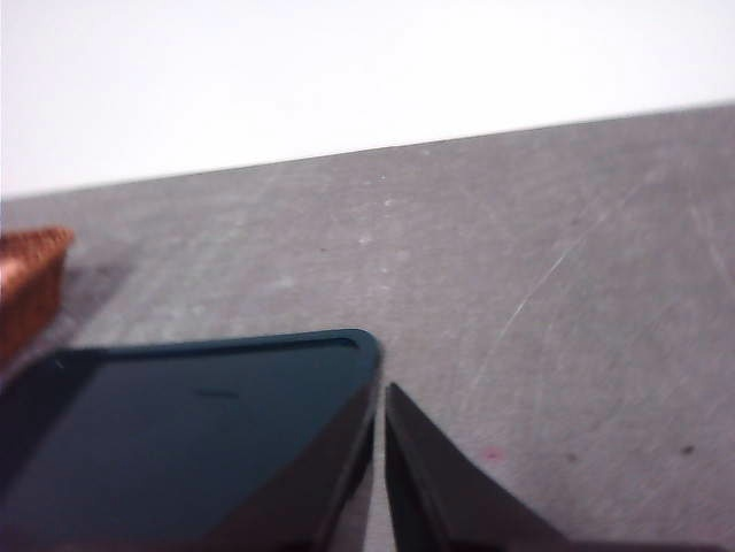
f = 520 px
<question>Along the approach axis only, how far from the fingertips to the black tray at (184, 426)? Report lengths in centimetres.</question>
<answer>Roughly 15 centimetres.</answer>
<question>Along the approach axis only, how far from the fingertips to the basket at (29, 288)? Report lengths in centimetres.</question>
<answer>Roughly 26 centimetres.</answer>
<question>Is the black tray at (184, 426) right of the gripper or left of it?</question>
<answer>Left.</answer>
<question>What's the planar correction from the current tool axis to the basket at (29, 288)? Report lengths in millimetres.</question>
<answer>Left 266 millimetres; down 82 millimetres.</answer>
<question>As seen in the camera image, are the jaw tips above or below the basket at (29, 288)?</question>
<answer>Below.</answer>
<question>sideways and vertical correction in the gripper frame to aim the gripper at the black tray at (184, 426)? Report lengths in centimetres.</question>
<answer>Left 11 centimetres; down 12 centimetres.</answer>
